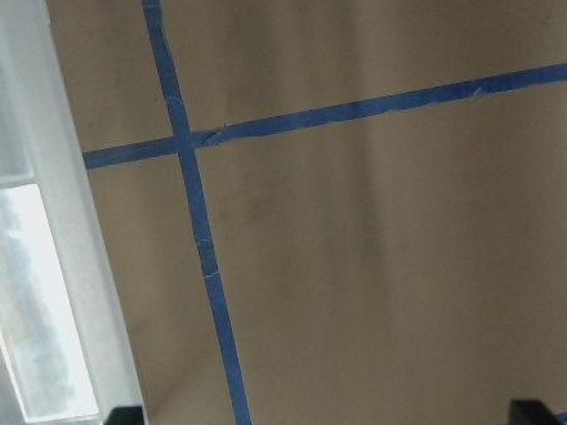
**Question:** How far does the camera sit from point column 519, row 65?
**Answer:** 35.0 centimeters

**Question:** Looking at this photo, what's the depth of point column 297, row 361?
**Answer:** 39.4 centimeters

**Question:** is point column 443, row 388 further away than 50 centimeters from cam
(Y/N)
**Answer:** N

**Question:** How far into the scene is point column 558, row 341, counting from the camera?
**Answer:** 40.6 centimeters

